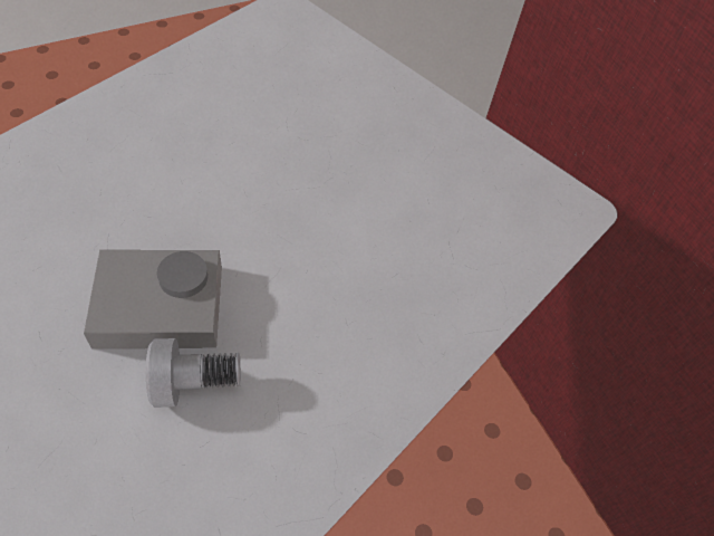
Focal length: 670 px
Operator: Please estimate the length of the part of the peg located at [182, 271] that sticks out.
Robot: around 0.7 centimetres
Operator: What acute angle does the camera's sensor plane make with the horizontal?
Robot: around 34°
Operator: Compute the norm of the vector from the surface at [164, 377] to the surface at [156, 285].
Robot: around 7.1 centimetres
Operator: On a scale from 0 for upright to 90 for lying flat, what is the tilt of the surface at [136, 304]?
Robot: around 90°
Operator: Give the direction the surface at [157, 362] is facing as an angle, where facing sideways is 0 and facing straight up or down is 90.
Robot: around 82°
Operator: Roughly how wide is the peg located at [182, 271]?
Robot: around 3.0 centimetres
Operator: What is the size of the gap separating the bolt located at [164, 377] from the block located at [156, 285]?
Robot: around 0.6 centimetres
